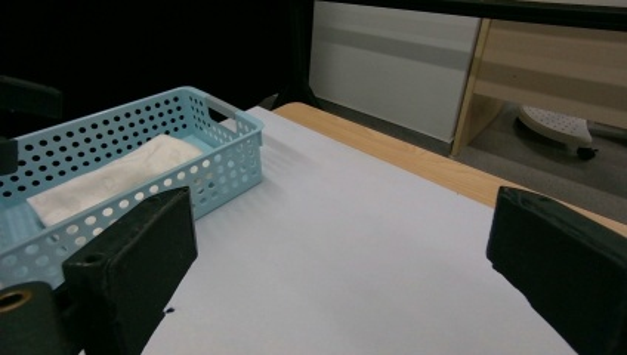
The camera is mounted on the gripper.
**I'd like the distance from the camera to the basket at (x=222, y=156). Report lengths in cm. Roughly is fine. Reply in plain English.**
Relative to the camera, the basket at (x=222, y=156) sits at a depth of 36 cm.

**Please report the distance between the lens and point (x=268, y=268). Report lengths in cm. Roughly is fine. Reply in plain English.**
Point (x=268, y=268) is at a depth of 32 cm.

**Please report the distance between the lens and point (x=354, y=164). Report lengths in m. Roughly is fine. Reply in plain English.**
In this image, the depth of point (x=354, y=164) is roughly 0.46 m.

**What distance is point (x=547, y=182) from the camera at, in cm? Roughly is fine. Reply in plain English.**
Measured from the camera, point (x=547, y=182) is 133 cm away.

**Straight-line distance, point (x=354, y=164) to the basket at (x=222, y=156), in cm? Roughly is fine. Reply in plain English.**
Point (x=354, y=164) and the basket at (x=222, y=156) are 19 cm apart.

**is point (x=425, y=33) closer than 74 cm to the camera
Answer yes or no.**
no

